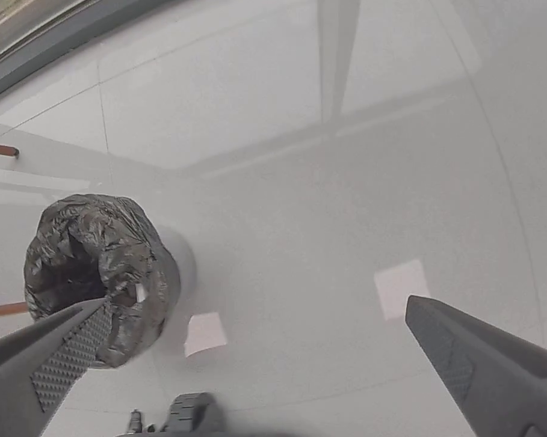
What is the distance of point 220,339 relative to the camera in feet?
2.026

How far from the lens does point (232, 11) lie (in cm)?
58.2

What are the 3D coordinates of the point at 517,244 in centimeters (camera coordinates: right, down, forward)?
(46.7, 7.0, 52.5)

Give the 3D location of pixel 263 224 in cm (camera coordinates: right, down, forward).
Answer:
(-1.8, 1.2, 59.6)

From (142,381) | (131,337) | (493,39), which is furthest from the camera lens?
(142,381)

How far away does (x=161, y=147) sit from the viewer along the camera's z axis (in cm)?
62.0

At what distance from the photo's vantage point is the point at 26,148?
683mm

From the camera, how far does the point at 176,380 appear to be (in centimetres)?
63.4

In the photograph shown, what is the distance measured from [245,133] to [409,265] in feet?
1.307

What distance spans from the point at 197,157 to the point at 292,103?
219 mm

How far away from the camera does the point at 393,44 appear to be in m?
0.539

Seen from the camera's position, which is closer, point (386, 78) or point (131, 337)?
point (131, 337)

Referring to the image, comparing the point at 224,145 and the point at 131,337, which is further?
the point at 224,145

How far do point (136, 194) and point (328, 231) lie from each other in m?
0.405

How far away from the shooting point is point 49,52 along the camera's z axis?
0.629 meters

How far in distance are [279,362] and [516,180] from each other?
22.60 inches

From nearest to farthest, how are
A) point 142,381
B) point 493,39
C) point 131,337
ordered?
point 131,337
point 493,39
point 142,381

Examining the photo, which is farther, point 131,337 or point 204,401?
point 204,401

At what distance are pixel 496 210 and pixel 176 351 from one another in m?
0.690

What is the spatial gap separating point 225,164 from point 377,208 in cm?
30.0

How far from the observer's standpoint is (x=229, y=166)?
60.0cm

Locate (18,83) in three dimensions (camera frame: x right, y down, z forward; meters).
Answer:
(-0.750, -0.360, 0.686)

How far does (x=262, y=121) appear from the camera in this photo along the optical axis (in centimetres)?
58.6
